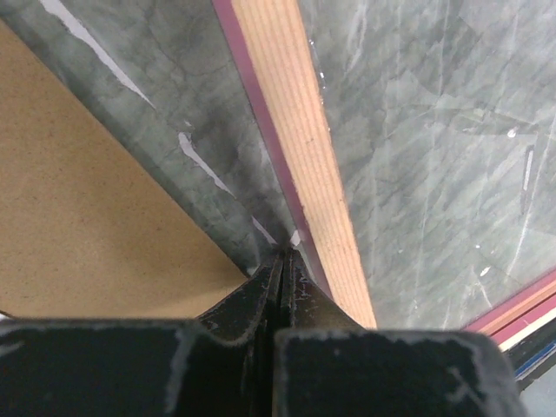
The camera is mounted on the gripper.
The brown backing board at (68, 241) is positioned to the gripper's left.
